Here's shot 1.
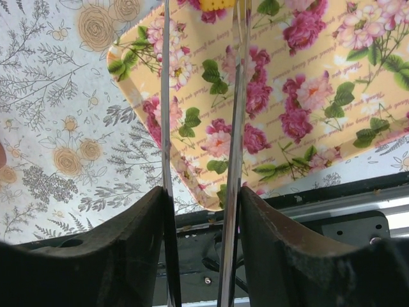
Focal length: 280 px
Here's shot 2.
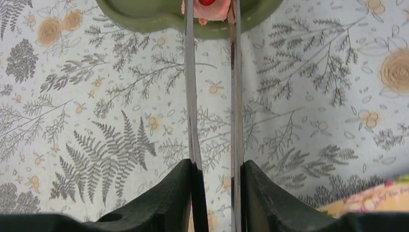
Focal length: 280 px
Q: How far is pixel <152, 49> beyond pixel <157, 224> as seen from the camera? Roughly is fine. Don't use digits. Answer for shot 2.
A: twenty-seven centimetres
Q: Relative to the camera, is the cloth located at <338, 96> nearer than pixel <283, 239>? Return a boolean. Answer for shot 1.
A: false
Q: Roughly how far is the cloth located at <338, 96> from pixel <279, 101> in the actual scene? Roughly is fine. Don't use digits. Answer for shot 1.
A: five centimetres
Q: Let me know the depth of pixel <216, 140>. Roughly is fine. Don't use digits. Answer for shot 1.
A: thirty centimetres
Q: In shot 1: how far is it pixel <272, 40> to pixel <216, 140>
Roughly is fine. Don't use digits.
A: eleven centimetres
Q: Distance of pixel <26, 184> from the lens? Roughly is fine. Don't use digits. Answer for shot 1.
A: thirty-nine centimetres
